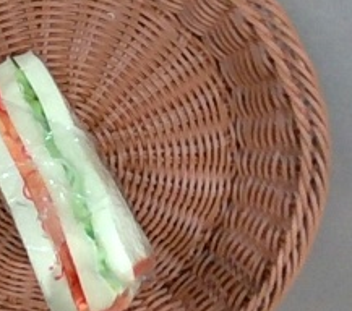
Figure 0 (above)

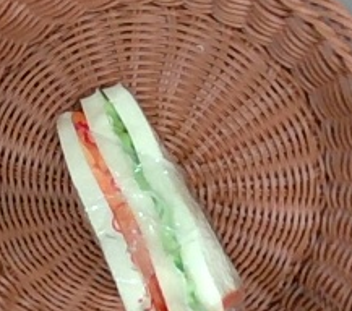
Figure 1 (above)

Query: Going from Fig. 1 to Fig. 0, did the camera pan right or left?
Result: right
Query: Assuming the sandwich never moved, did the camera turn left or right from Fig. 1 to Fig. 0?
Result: right
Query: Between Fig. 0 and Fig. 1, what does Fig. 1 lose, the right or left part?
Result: right
